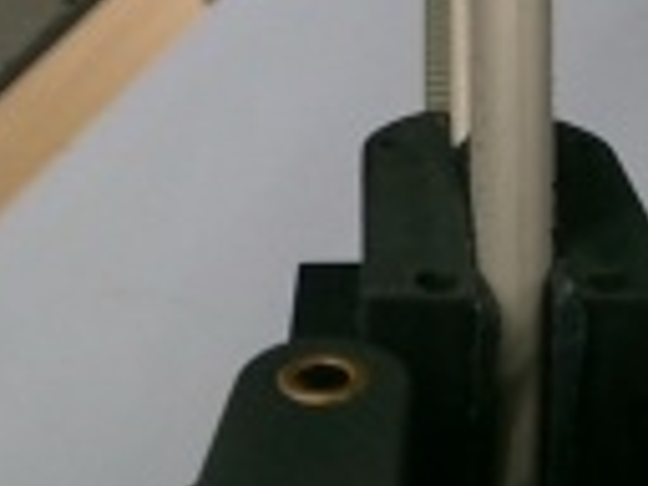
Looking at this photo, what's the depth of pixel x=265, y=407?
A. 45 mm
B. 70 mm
B. 70 mm
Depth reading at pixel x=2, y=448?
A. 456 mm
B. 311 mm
A. 456 mm
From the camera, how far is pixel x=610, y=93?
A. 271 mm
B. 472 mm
B. 472 mm
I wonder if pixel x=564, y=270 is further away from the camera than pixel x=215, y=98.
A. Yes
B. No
B. No
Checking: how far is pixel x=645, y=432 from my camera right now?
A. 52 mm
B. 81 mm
B. 81 mm
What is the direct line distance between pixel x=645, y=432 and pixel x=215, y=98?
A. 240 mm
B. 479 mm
B. 479 mm
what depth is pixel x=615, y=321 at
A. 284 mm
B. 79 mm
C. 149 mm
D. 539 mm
B. 79 mm
